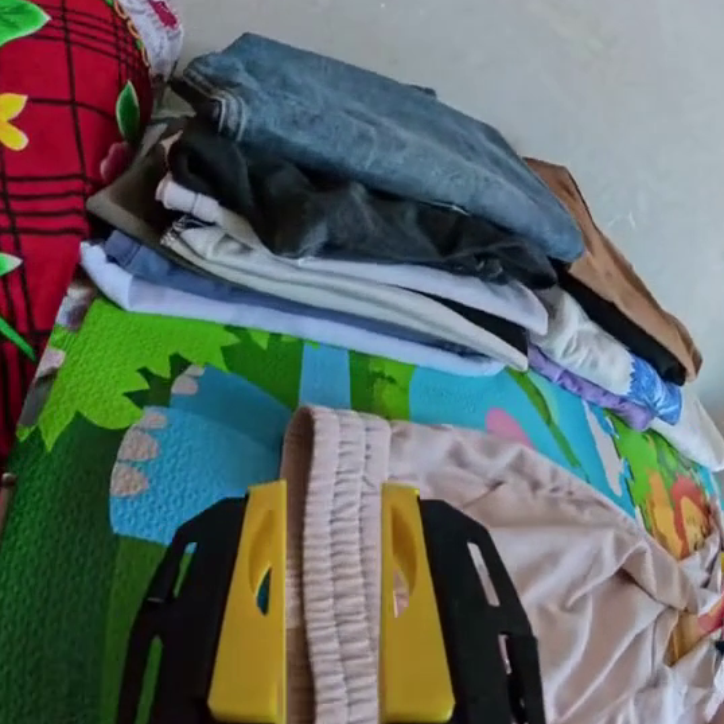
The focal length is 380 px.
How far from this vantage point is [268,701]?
0.150ft

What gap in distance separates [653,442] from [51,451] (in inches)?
36.64

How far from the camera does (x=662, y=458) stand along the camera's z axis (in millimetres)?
644

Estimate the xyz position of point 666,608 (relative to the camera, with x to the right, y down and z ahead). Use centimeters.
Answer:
(43.8, 29.6, 35.0)

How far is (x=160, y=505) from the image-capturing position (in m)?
0.188

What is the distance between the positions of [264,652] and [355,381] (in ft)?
0.923

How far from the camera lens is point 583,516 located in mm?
346

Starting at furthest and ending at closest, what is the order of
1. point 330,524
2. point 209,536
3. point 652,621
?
point 652,621 > point 330,524 > point 209,536

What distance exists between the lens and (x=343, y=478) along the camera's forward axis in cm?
23.7

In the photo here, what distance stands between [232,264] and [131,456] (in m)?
0.145

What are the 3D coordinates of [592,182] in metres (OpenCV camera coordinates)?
(0.446, -0.384, 0.662)

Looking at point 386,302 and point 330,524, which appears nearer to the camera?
point 330,524

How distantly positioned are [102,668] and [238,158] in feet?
0.976

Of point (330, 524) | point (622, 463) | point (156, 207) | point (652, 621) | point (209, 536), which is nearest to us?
point (209, 536)

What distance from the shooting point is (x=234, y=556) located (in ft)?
0.258

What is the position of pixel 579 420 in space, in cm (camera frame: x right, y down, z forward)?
(32.3, 6.8, 51.4)

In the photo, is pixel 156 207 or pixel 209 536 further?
pixel 156 207

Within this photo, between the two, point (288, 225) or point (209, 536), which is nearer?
point (209, 536)

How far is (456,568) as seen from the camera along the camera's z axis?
7.9 cm

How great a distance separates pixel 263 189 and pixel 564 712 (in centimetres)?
45.2

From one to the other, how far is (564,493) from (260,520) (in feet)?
1.214

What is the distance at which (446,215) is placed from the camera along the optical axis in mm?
296

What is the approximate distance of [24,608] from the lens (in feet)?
0.370
